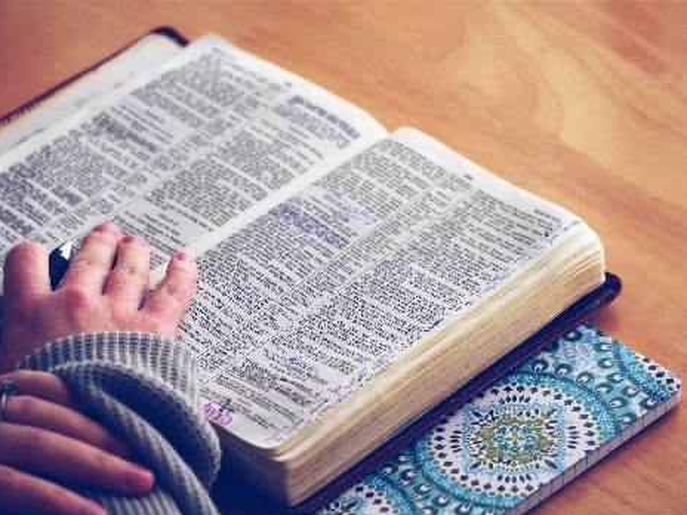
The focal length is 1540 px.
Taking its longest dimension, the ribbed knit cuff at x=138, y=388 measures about 3 inches.
